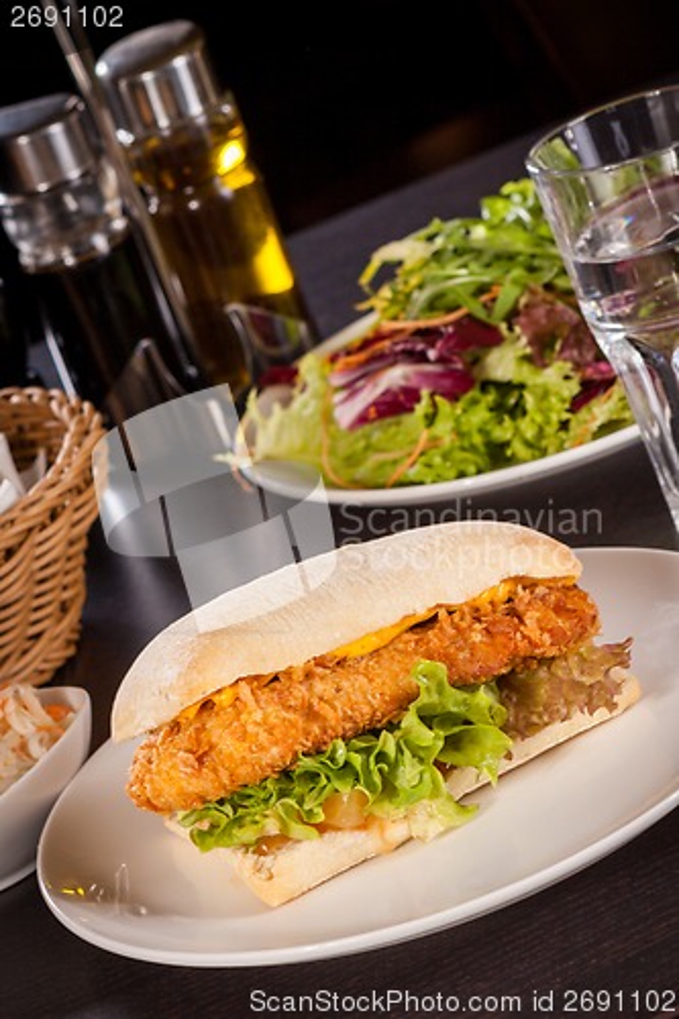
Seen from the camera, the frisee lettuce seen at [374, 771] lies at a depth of 82.2 cm.
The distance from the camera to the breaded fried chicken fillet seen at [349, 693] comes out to 83.1 cm.
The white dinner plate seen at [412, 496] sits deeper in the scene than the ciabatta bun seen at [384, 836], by 25.3 cm.
